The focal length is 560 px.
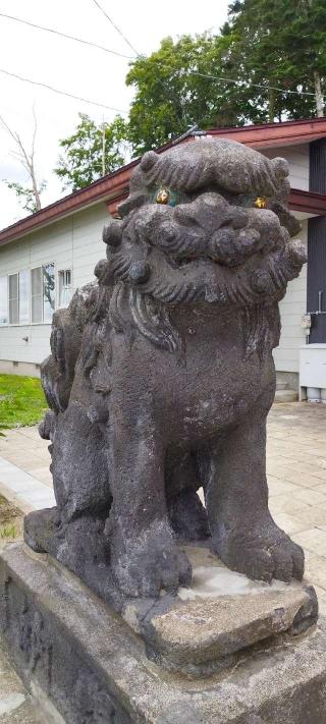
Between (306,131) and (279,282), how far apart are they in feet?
22.4

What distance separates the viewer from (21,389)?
8516mm

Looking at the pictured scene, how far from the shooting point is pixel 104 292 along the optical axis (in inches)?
50.8

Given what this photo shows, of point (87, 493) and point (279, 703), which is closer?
point (279, 703)

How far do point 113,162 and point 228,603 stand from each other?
20.1 metres

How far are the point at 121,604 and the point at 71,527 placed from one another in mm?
321

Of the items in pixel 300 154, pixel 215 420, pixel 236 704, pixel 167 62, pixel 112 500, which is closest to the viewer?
pixel 236 704

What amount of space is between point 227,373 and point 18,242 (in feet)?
35.9

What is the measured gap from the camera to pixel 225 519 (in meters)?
1.32

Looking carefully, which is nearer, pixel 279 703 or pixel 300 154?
pixel 279 703

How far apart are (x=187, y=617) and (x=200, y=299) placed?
24.7 inches

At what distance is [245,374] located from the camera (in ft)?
3.94

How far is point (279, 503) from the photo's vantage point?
3199mm

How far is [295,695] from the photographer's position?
3.52 feet

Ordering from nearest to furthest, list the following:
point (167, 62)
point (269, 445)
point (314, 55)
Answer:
1. point (269, 445)
2. point (314, 55)
3. point (167, 62)

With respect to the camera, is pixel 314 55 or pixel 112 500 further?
pixel 314 55

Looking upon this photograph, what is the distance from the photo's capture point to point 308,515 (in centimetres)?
300

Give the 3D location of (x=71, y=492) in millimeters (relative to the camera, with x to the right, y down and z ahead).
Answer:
(-240, 343, 1463)

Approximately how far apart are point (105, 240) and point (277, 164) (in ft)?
1.28

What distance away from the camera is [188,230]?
3.40 feet

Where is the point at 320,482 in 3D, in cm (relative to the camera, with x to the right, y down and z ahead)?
(103, 79, 364)

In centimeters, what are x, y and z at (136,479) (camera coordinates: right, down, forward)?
(-6, 26, 123)

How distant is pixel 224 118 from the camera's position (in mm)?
16719
